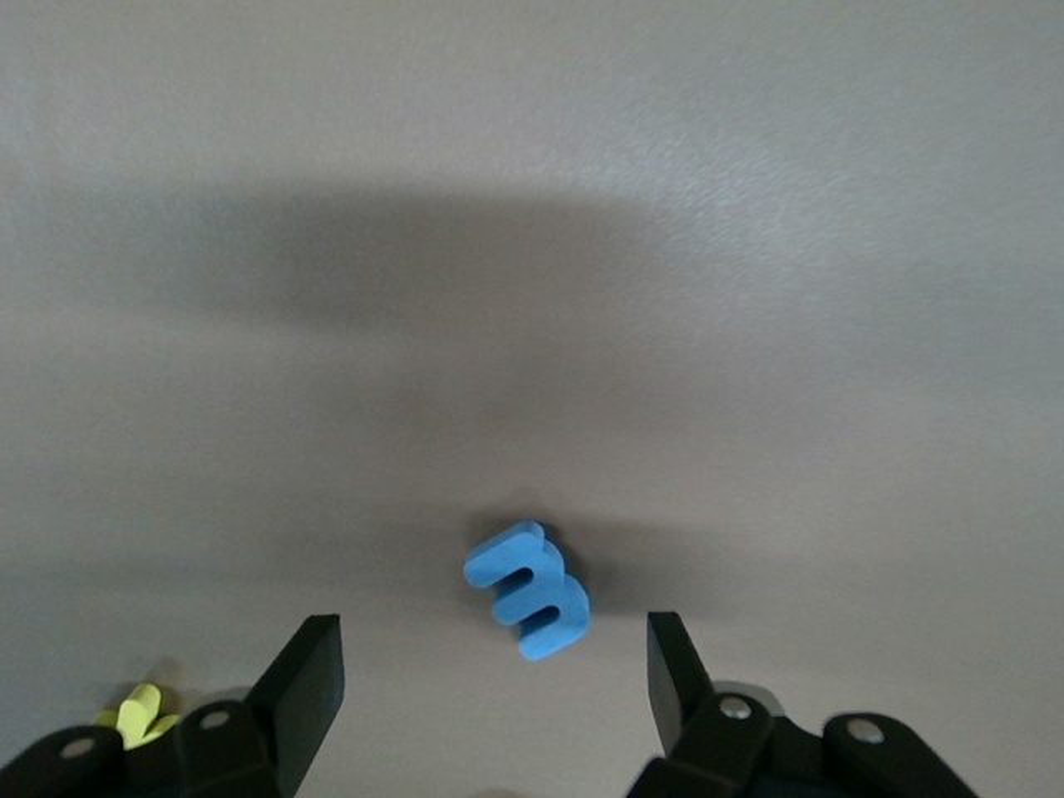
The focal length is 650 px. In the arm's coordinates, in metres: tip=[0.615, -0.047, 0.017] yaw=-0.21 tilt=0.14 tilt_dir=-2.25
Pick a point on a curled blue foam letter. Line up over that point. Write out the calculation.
Curled blue foam letter: pixel (537, 597)
Going straight down, the gripper lands at: (499, 602)
Gap right in the image ≈ 0.011 m
Gap up in the image ≈ 0.002 m
Image right, in the arm's axes = (cos(yaw), sin(yaw)) = (cos(-0.21), sin(-0.21)) = (0.978, -0.208)
Image up, in the arm's axes = (-sin(yaw), cos(yaw)) = (0.208, 0.978)
Move = gap right * image right + gap up * image up = 0.011 * (0.978, -0.208) + 0.002 * (0.208, 0.978) = (0.011, 0.000) m
Target = tip + move = (0.615, -0.047) + (0.011, 0.000) = (0.626, -0.047) m
Distance to move = sqrt(0.011^2 + 0.000^2) = 0.011 m
Already lined up (within 0.02 m)? 0.011 < 0.02, so yes
